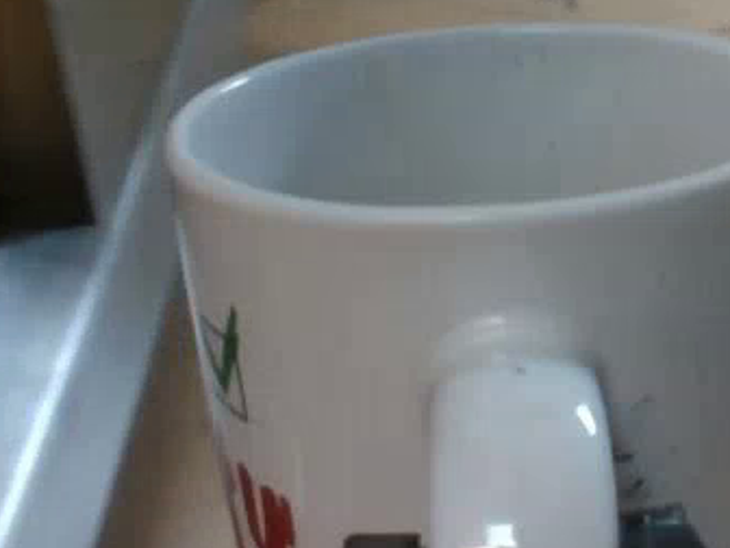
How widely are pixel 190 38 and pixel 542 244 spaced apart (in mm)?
225

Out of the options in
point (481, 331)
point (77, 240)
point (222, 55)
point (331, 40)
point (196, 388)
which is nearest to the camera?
point (481, 331)

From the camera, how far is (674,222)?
0.129 m

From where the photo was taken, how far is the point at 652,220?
0.128 metres

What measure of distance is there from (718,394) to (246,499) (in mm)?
60

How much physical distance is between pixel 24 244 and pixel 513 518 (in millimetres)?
170

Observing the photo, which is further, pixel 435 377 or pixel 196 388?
pixel 196 388

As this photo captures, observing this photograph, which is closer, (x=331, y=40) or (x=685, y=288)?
(x=685, y=288)

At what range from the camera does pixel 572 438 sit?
0.112 metres

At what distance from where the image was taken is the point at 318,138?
0.620 feet

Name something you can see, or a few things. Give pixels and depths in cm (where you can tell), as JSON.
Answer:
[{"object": "handle", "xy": [522, 496], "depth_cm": 10.6}, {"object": "mug", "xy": [492, 190]}]

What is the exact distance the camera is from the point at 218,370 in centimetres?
16.0

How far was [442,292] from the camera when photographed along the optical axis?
13.1 cm

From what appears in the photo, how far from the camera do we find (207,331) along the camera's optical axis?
0.160 metres

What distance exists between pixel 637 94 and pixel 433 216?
0.217 ft

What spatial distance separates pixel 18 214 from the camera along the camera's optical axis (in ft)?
0.858

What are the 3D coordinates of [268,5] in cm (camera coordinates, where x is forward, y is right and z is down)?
(46.0, -3.2, -9.1)

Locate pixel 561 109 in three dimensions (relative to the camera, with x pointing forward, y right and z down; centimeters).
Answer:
(18.8, 2.8, -2.3)
